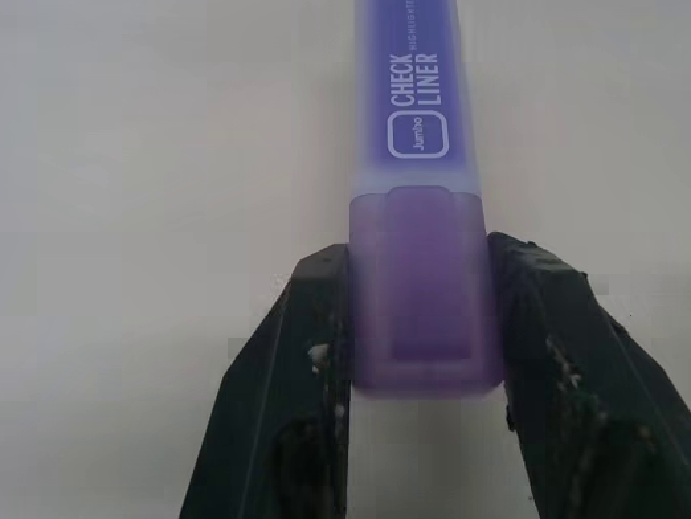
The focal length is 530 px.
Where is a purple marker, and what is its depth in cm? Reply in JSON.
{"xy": [424, 317], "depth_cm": 8.4}
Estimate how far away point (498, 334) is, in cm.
8.5
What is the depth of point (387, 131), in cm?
10.2
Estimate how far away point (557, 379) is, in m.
0.064
